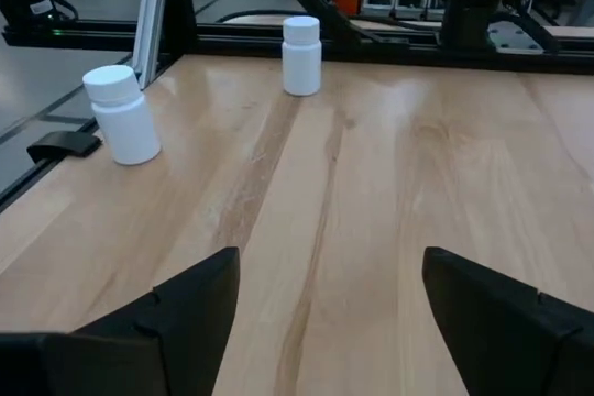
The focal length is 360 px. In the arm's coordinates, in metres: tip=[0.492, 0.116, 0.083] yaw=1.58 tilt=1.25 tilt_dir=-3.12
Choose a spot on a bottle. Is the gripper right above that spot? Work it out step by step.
Bottle: pixel (119, 103)
Where the gripper would land: (325, 383)
Offset right in the image ~ -0.143 m
Offset up in the image ~ 0.175 m
Image right, in the arm's axes = (cos(yaw), sin(yaw)) = (cos(1.58), sin(1.58)) = (-0.009, 1.000)
Image up, in the arm's axes = (-sin(yaw), cos(yaw)) = (-1.000, -0.009)
Move = offset right * image right + offset up * image up = -0.143 * (-0.009, 1.000) + 0.175 * (-1.000, -0.009) = (-0.174, -0.145) m
New position = tip + move = (0.492, 0.116) + (-0.174, -0.145) = (0.318, -0.029) m
Distance to move = sqrt((-0.174)**2 + (-0.145)**2) = 0.226 m
Lined up (within 0.02 m)? 0.226 >= 0.02, so no
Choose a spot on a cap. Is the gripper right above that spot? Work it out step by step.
Cap: pixel (301, 26)
Where the gripper would land: (325, 383)
Offset right in the image ~ -0.005 m
Offset up in the image ~ 0.293 m
Image right, in the arm's axes = (cos(yaw), sin(yaw)) = (cos(1.58), sin(1.58)) = (-0.009, 1.000)
Image up, in the arm's axes = (-sin(yaw), cos(yaw)) = (-1.000, -0.009)
Move = offset right * image right + offset up * image up = -0.005 * (-0.009, 1.000) + 0.293 * (-1.000, -0.009) = (-0.293, -0.008) m
New position = tip + move = (0.492, 0.116) + (-0.293, -0.008) = (0.199, 0.108) m
Distance to move = sqrt((-0.293)**2 + (-0.008)**2) = 0.293 m
Lined up (within 0.02 m)? 0.293 >= 0.02, so no
